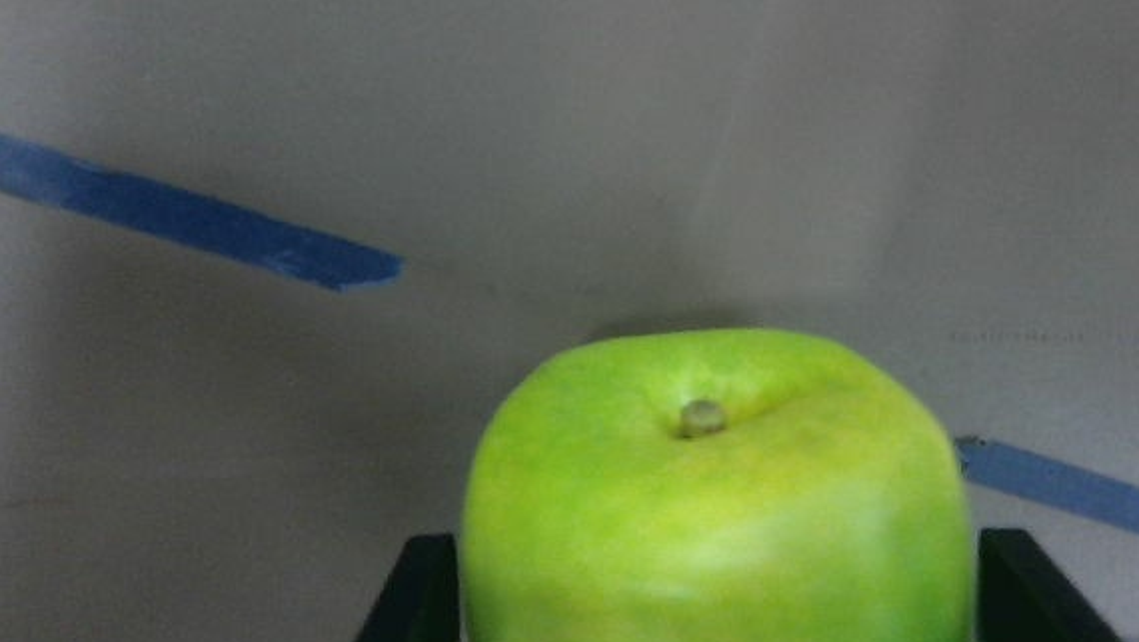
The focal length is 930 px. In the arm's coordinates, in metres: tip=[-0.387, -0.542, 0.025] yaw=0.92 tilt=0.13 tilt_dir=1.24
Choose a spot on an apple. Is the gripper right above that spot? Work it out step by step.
Apple: at (716, 525)
Where the gripper would land: (712, 558)
Offset right in the picture ≈ -0.006 m
Offset up in the picture ≈ 0.019 m
Picture right, in the arm's axes = (cos(yaw), sin(yaw)) = (cos(0.92), sin(0.92)) = (0.606, 0.796)
Picture up, in the arm's axes = (-sin(yaw), cos(yaw)) = (-0.796, 0.606)
Move = offset right * picture right + offset up * picture up = -0.006 * (0.606, 0.796) + 0.019 * (-0.796, 0.606) = (-0.019, 0.007) m
Target = tip + move = (-0.387, -0.542) + (-0.019, 0.007) = (-0.406, -0.535) m
Distance to move = sqrt((-0.019)^2 + 0.007^2) = 0.02025 m
Lined up (within 0.02 m)? 0.02025 >= 0.02, so no
